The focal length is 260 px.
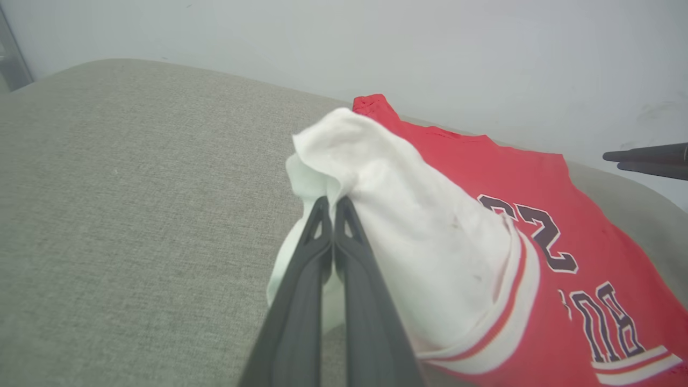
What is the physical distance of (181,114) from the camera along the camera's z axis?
0.274 m

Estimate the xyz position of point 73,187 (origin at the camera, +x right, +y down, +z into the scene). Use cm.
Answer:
(-19.3, 0.3, 18.0)

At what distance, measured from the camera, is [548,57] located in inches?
20.34

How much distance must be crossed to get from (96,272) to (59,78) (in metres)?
0.299

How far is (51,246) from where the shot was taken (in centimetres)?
15.0

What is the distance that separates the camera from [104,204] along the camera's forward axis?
0.580 ft

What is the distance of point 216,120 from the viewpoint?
0.914 feet

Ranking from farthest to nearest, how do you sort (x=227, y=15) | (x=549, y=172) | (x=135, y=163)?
1. (x=227, y=15)
2. (x=549, y=172)
3. (x=135, y=163)

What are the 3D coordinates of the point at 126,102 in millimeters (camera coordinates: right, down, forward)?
(-230, -87, 271)

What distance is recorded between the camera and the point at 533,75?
1.772 feet

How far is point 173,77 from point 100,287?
29.7 centimetres

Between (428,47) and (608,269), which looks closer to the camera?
(608,269)

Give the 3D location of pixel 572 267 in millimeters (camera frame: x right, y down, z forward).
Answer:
(216, 79, 237)

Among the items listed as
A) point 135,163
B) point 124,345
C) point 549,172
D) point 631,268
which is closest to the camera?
point 124,345

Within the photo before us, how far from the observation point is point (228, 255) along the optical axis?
0.564 ft

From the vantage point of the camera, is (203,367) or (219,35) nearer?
(203,367)

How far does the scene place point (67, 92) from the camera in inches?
10.59

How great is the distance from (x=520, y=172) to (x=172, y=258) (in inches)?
15.84

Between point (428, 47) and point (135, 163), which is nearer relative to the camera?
point (135, 163)

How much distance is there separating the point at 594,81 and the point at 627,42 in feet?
0.290

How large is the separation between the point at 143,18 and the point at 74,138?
414mm

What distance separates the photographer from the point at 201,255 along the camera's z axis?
168mm

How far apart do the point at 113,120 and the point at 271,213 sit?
188 millimetres
